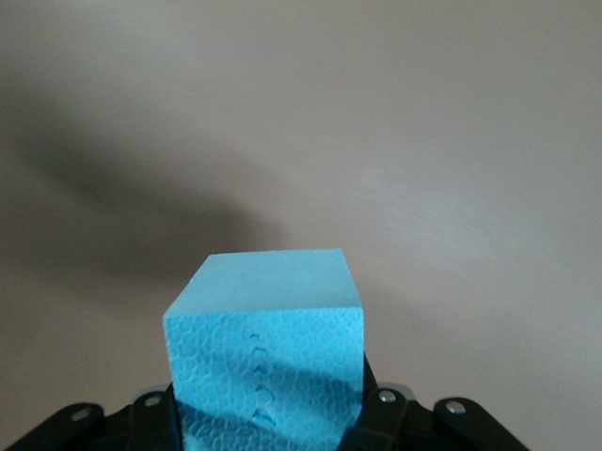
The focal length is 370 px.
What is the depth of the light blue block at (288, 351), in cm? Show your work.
Real span ≈ 5.8 cm
Endpoints: (168, 355), (362, 349)
Span in pixels = sqrt((362 - 168)^2 + (355 - 349)^2) = 194 px
Distance = focal length * real span / span in pixels = 370 * 5.8 / 194 = 11.1 cm
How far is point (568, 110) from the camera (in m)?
0.260
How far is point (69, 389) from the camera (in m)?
0.273
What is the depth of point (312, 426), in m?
0.113
